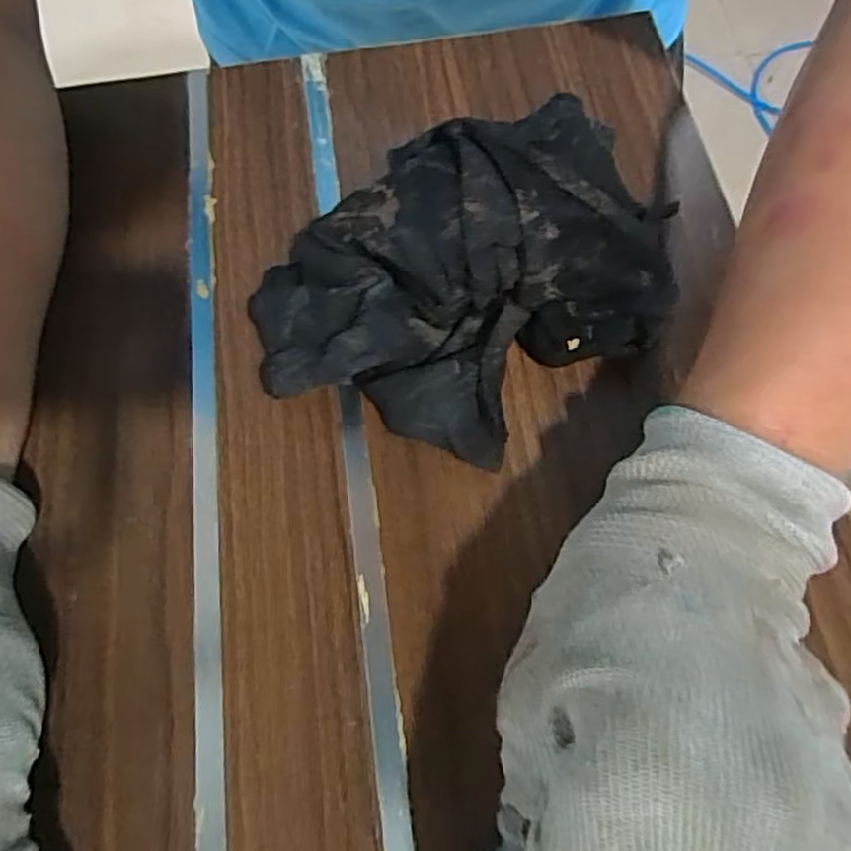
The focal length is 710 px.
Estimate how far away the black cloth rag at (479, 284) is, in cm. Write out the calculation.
Edge pixels: (264, 391), (586, 109)
Physical size: about 13.8 cm
Size in the image = sqrt((586 - 264)^2 + (391 - 109)^2) = 428 px
Distance = focal length * physical size / size in the image = 710 * 13.8 / 428 = 22.9 cm
